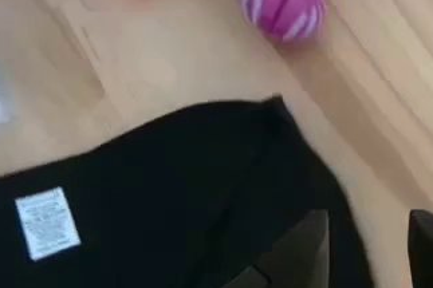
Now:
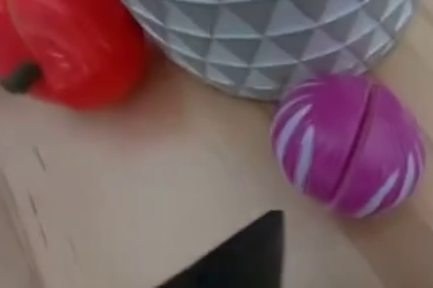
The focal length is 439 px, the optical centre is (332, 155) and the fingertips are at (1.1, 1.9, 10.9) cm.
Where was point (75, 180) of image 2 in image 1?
[111, 18]
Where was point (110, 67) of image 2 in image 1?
out of view
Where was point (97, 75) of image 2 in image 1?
out of view
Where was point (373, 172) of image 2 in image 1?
[293, 14]
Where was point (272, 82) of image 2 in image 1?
out of view
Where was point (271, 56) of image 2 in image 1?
out of view
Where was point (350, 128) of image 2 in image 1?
out of view
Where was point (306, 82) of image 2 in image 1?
out of view
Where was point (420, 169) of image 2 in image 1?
[320, 16]
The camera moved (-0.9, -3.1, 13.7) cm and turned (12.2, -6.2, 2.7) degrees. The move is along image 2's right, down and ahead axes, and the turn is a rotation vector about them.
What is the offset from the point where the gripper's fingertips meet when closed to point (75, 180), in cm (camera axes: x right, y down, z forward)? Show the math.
In image 1: (111, 18)
Lens distortion: small
With the camera's turn undone = (111, 18) rotated by (-12.2, 6.2, -2.7) degrees = (171, 128)
Parallax in x = 171 - 75 = 96 px
Pixels from centre = 171 - 332 = -161 px
Depth = (focal length * move right - pixels from centre * move ahead) / parallax = (439 * (-0.9) - (-161) * 13.7) / 96 = (-395.1 - (-2205.7)) / 96 = 1810.6 / 96 = 18.9 cm
Right of the camera = (x - centre x) * depth / focal length = (75 - 332) * 18.9 / 439 = -11.1 cm
Down from the camera = (y - centre y) * depth / focal length = (180 - 155) * 18.9 / 439 = 1.1 cm
Offset = (right, down, depth) - fingertips = (-11.1, 1.1, 18.9) - (1.1, 1.9, 10.9) = (-12.2, -0.8, 8.0) cm
If I closed now, would that point be between the fingertips? no
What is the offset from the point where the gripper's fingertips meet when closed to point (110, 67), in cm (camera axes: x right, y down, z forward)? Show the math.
In image 1: out of view, so can't triangulate
Estimated depth ~ 17.0 cm
Right of the camera = (x - centre x) * depth / focal length = (110 - 332) * 17.0 / 439 = -8.6 cm
Down from the camera = (y - centre y) * depth / focal length = (67 - 155) * 17.0 / 439 = -3.4 cm
Offset = (right, down, depth) - fingertips = (-8.6, -3.4, 17.0) - (1.1, 1.9, 10.9) = (-9.7, -5.3, 6.1) cm
If I closed now, would that point be between the fingertips? no
